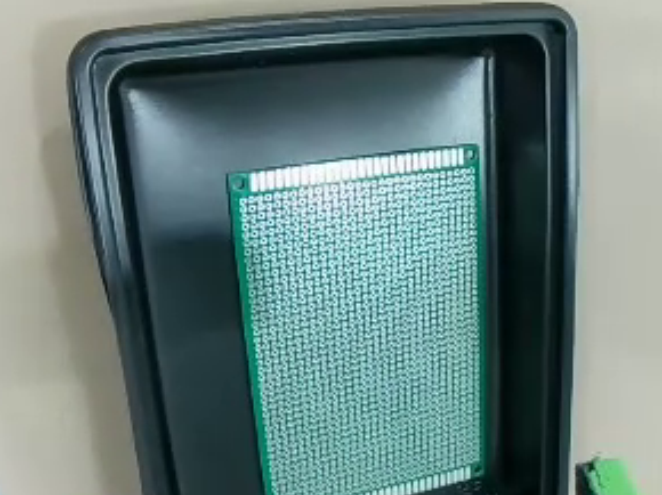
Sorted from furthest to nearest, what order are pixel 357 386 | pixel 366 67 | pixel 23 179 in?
pixel 357 386, pixel 366 67, pixel 23 179

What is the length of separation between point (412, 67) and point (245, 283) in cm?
8.1

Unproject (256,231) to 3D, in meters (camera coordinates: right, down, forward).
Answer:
(-0.021, -0.005, 0.237)

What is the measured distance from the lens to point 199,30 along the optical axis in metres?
0.189

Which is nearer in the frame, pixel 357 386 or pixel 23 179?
pixel 23 179

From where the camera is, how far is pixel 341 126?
0.782 ft

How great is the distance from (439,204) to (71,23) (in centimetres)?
12.2

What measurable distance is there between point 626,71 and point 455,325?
0.106 m

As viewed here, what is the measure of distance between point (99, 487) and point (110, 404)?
0.028 metres

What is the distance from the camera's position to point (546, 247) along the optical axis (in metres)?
0.245

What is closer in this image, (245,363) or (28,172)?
(28,172)

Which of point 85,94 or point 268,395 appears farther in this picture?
point 268,395

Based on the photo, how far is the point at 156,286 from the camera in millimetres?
231

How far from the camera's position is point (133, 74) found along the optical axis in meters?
0.205

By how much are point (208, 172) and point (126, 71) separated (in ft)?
0.137

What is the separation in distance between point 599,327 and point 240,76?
159mm

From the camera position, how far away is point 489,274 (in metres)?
0.267

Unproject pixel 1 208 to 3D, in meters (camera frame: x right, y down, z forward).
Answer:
(-0.090, -0.011, 0.214)

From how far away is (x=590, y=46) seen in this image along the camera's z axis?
261mm

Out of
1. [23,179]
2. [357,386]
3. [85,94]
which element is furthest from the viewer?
[357,386]

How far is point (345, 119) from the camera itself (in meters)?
0.238

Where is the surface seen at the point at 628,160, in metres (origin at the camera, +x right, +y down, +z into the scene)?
(0.105, -0.031, 0.277)

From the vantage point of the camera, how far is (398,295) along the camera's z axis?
0.258 m
